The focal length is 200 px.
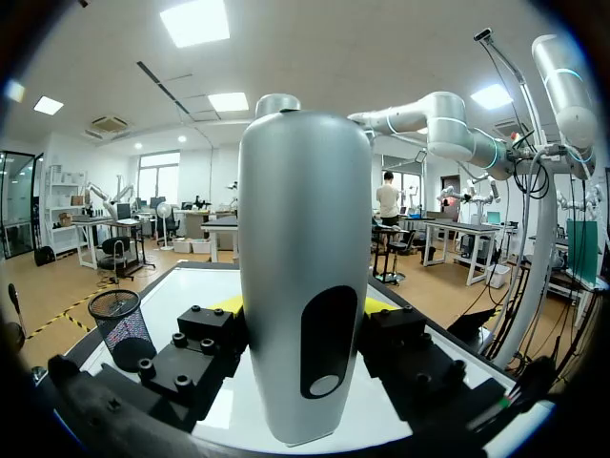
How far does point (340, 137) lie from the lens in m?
0.069

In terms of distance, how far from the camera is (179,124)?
3.237 metres

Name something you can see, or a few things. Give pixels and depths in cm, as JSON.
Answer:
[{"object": "inspection probe", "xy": [303, 287], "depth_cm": 6.9}]

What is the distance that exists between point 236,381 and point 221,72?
2861mm

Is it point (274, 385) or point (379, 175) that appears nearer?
point (274, 385)

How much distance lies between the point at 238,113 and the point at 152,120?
72.67 inches

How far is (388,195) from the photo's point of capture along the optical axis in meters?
3.256

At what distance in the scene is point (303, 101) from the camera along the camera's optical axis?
289.9 centimetres

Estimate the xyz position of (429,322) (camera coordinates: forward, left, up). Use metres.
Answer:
(0.305, -0.246, -0.198)

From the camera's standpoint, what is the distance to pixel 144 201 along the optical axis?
4.600m

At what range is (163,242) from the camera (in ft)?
12.714

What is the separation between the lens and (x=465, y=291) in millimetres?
1790

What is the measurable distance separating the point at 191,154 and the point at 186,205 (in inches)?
63.98

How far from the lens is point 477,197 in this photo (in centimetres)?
242.8

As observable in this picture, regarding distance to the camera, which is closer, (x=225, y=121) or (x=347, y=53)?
(x=347, y=53)

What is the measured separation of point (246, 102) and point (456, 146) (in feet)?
10.676

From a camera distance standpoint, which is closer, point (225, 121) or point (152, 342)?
point (152, 342)

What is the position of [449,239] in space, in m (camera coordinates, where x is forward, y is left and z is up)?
(4.624, -4.103, -0.458)
